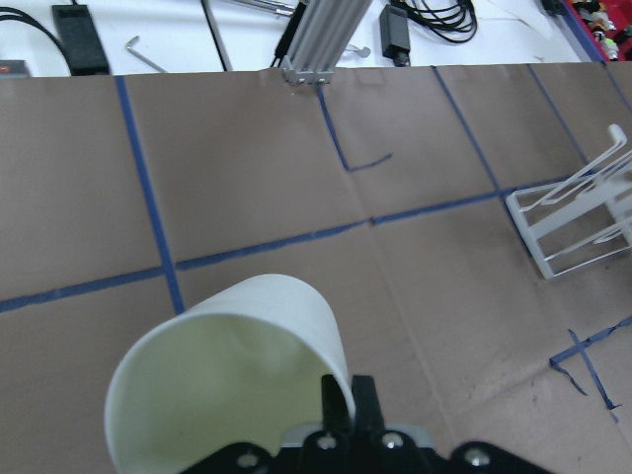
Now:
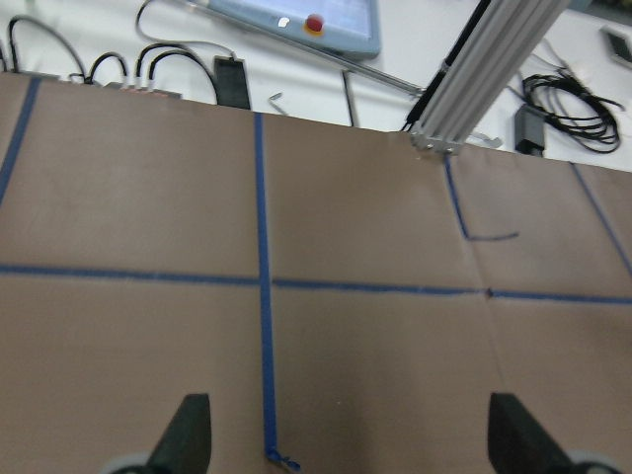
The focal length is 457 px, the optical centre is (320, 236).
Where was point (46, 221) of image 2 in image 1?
out of view
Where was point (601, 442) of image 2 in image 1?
[472, 322]
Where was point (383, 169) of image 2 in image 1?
[259, 117]
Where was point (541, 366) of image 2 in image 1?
[422, 274]
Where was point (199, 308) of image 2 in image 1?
[111, 310]
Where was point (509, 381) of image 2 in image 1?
[397, 294]
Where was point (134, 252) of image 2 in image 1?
[26, 272]
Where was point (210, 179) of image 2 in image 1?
[82, 171]
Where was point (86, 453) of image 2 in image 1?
out of view
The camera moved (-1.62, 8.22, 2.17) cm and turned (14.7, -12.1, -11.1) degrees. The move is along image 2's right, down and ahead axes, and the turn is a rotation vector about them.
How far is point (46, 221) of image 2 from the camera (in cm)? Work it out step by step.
In image 1: out of view, so can't triangulate
Depth ≈ 39.8 cm
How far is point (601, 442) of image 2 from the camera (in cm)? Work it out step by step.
In image 1: (472, 322)
Lens distortion: small
Corrected for the turn = (472, 322) rotated by (-14.7, 12.1, 11.1) degrees = (575, 514)
Shift in y = 514 − 442 = 72 px
Pixels from centre = 514 − 236 = 278 px
Depth = (focal length × move down − pixels from centre × move ahead) ÷ shift = (457 × 8.22 − 278 × 2.17) ÷ 72 = (3756.54 − 603.26) ÷ 72 = 3153.28 ÷ 72 = 43.8 cm
